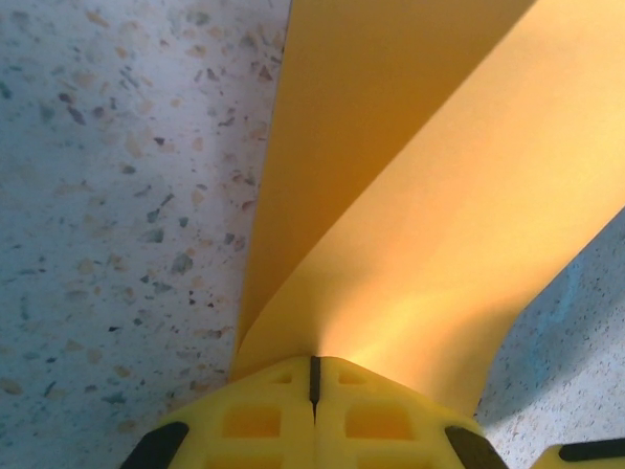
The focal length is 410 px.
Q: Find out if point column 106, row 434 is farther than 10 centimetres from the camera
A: nope
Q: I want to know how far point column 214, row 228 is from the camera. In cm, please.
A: 7.1 centimetres
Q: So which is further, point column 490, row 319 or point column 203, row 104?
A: point column 490, row 319
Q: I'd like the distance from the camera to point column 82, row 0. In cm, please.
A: 5.1 centimetres
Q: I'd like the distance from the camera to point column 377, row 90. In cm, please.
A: 6.8 centimetres
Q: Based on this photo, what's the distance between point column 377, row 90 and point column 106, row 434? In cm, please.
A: 7.6 centimetres
